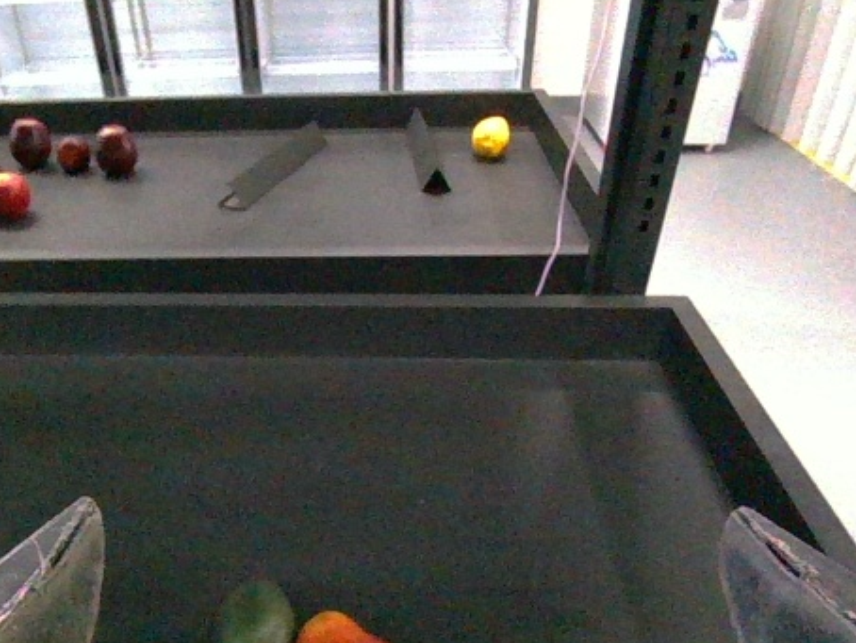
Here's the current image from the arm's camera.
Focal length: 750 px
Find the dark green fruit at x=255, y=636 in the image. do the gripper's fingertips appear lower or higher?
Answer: In the image, the gripper's fingertips appear higher than the dark green fruit at x=255, y=636.
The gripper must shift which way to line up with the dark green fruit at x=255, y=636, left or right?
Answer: That's left.
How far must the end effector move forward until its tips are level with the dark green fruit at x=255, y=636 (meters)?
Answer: Looks like 0.265 m.
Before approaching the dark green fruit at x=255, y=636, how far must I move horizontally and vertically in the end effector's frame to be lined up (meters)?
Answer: Shift 0.071 m left and 0.338 m down.
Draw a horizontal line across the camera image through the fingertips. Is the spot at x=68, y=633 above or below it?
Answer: In the camera image, the spot at x=68, y=633 is below the fingertips.
